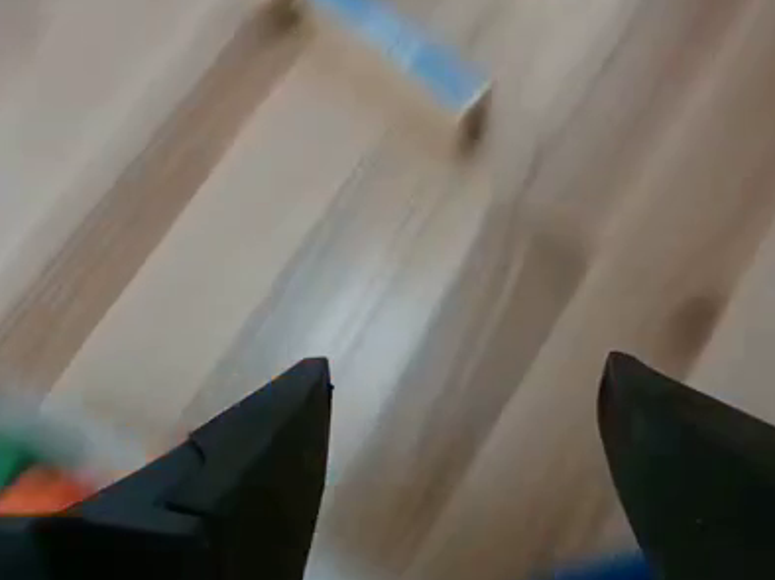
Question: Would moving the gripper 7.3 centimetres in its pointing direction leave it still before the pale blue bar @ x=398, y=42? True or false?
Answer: true

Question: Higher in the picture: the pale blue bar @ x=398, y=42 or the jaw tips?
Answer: In the picture, the pale blue bar @ x=398, y=42 appears higher than the jaw tips.

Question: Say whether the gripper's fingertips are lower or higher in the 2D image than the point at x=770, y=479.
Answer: In the 2D image, the gripper's fingertips appear higher than the point at x=770, y=479.

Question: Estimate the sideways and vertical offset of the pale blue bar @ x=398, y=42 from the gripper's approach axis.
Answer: It's 0.012 metres left and 0.057 metres up.

